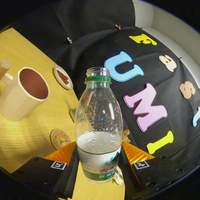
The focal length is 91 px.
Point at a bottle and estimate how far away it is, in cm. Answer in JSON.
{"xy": [99, 111], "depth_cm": 9.1}
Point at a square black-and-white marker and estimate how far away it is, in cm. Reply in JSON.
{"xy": [58, 165], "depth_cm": 6.0}
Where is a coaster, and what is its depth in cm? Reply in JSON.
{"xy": [59, 138], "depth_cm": 23.5}
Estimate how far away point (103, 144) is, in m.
0.088
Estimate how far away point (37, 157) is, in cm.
6.3
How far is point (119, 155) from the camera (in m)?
0.098
